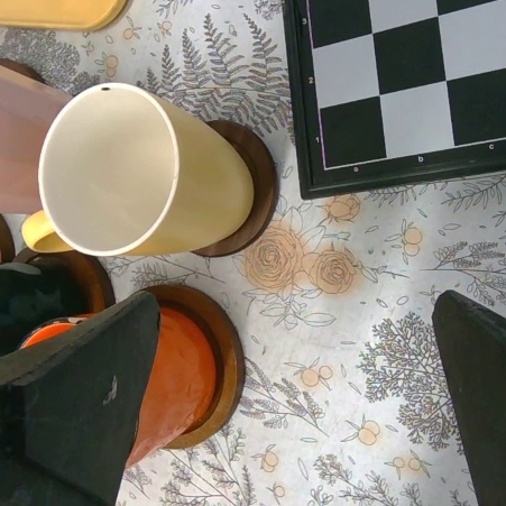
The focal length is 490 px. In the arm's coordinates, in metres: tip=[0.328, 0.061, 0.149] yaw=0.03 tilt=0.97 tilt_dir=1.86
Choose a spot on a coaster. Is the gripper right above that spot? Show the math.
Coaster: pixel (249, 144)
Spot straight below the gripper: (387, 285)
Error right in the image ≈ -0.085 m
Error up in the image ≈ 0.090 m
Image right, in the arm's axes = (cos(yaw), sin(yaw)) = (cos(0.03), sin(0.03)) = (1.000, 0.030)
Image up, in the arm's axes = (-sin(yaw), cos(yaw)) = (-0.030, 1.000)
Move = error right × image right + error up × image up = -0.085 × (1.000, 0.030) + 0.090 × (-0.030, 1.000) = (-0.088, 0.087) m
Target = tip + move = (0.328, 0.061) + (-0.088, 0.087) = (0.240, 0.148) m
Distance to move = √((-0.088)² + 0.087²) = 0.124 m
Lined up (within 0.02 m)? 0.124 ≥ 0.02, so no
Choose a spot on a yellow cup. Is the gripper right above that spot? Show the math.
Yellow cup: pixel (146, 189)
Spot straight below the gripper: (387, 285)
Error right in the image ≈ -0.121 m
Error up in the image ≈ 0.055 m
Image right, in the arm's axes = (cos(yaw), sin(yaw)) = (cos(0.03), sin(0.03)) = (1.000, 0.030)
Image up, in the arm's axes = (-sin(yaw), cos(yaw)) = (-0.030, 1.000)
Move = error right × image right + error up × image up = -0.121 × (1.000, 0.030) + 0.055 × (-0.030, 1.000) = (-0.123, 0.051) m
Target = tip + move = (0.328, 0.061) + (-0.123, 0.051) = (0.205, 0.112) m
Distance to move = √((-0.123)² + 0.051²) = 0.133 m
Lined up (within 0.02 m)? 0.133 ≥ 0.02, so no
